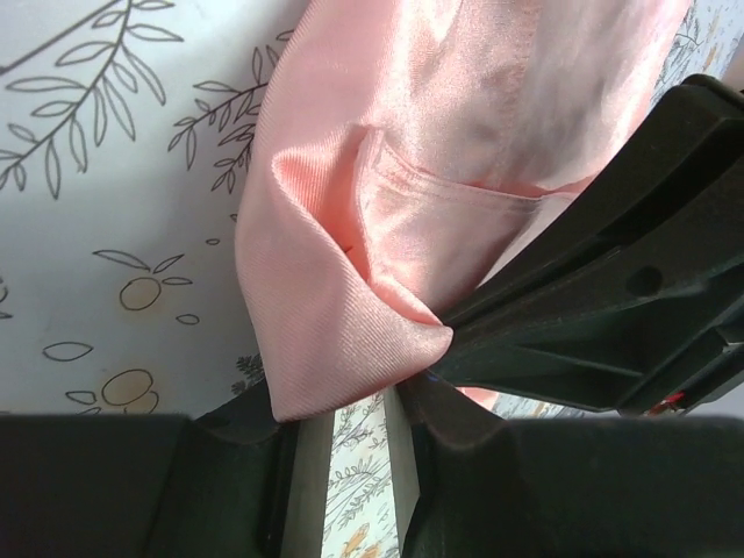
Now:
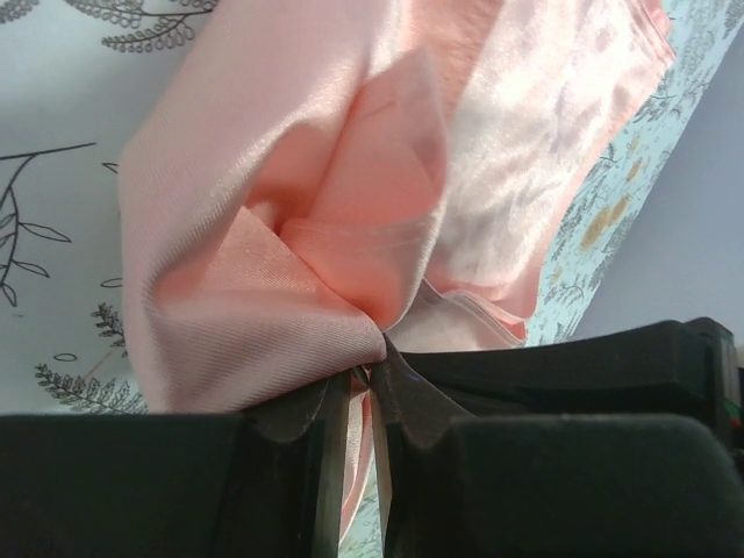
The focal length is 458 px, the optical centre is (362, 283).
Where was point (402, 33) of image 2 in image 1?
out of view
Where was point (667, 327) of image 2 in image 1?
moved
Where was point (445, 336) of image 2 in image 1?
hidden
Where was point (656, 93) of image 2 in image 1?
out of view
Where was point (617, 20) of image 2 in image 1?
out of view
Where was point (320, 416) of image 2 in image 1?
on the gripper
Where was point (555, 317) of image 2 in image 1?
hidden
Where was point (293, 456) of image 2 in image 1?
on the gripper
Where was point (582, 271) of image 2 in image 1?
hidden
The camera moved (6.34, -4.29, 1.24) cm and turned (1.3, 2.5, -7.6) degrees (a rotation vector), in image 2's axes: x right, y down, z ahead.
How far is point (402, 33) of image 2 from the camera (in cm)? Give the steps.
Match in image 1: out of view, so can't triangulate
Depth by eye ≈ 11.9 cm
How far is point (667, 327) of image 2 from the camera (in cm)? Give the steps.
Match in image 1: it moved, so can't triangulate
Depth by eye ≈ 12.2 cm
